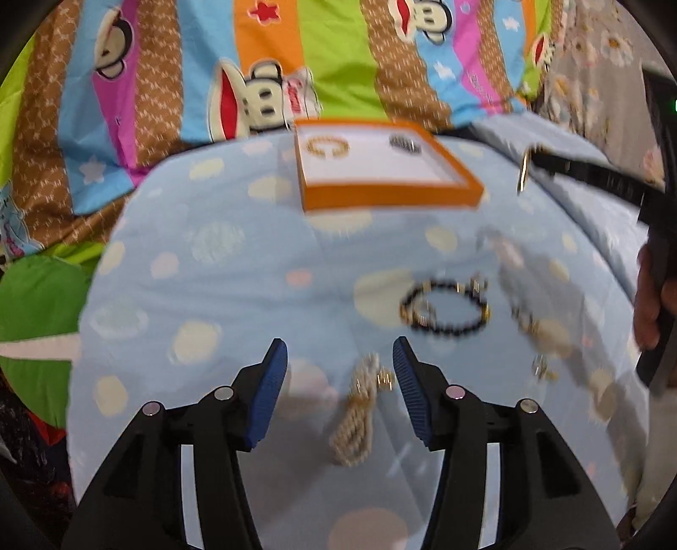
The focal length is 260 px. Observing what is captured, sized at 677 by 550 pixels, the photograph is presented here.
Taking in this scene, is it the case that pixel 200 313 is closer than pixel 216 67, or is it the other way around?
pixel 200 313

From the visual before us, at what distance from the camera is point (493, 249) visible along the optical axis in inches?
9.21

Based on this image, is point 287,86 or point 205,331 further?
point 287,86

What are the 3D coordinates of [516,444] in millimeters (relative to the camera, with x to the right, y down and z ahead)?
(52, 49, 50)

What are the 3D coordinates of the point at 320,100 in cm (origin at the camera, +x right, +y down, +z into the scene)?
(-3.5, -34.3, 42.9)

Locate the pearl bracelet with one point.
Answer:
(357,413)

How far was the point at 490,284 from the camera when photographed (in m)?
0.206

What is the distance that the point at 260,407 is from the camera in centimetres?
7.5

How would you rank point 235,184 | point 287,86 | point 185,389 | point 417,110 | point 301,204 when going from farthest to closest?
point 417,110 > point 287,86 > point 235,184 > point 301,204 > point 185,389

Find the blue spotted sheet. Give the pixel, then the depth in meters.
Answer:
(237, 262), 0.205 meters

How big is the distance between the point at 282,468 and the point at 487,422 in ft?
0.377

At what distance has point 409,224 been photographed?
9.64 inches

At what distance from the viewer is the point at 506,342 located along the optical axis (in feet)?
0.562

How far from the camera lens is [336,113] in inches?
17.41

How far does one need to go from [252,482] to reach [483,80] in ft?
2.988

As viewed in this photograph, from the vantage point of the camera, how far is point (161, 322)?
0.165m

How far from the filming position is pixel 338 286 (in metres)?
0.197

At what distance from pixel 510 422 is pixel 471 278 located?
0.165m

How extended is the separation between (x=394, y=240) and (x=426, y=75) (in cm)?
50.8

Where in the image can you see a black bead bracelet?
(444,307)
